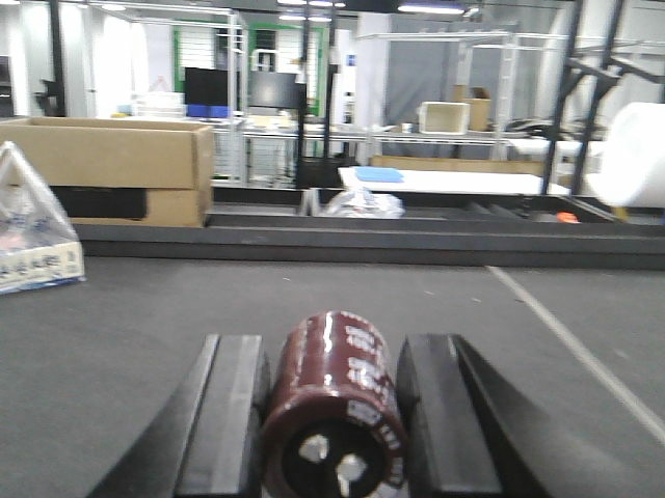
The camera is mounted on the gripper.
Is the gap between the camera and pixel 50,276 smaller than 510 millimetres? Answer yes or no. no
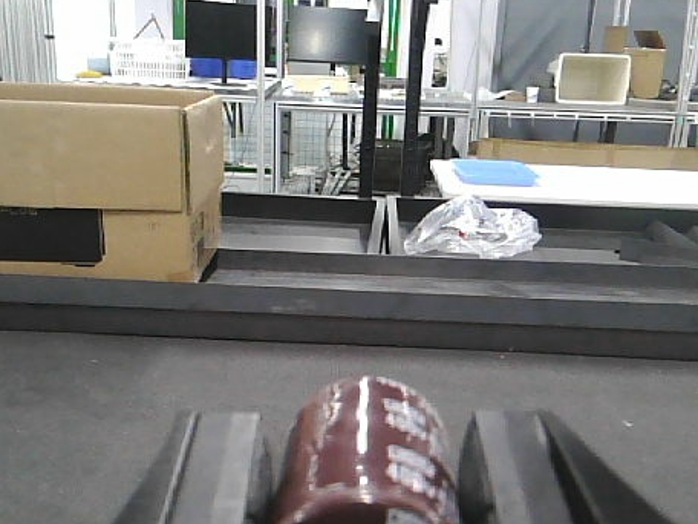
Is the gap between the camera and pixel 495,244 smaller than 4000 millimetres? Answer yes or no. yes
